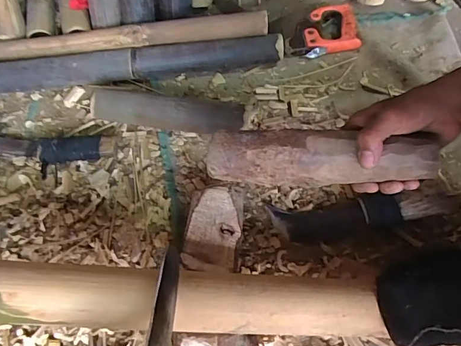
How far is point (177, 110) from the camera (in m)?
0.599
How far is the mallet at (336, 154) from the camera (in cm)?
42.4
